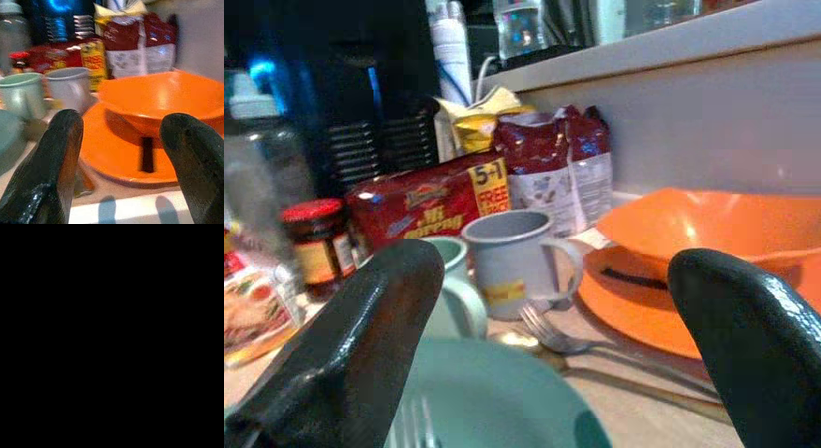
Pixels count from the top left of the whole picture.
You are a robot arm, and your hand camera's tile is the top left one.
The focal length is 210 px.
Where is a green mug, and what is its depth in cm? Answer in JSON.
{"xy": [22, 94], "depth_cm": 34.8}
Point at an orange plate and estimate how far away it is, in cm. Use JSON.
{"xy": [112, 154], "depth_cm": 25.8}
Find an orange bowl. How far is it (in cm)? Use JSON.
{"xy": [170, 100], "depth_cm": 35.2}
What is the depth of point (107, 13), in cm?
59.2
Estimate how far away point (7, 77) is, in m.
0.40
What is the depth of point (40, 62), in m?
0.48
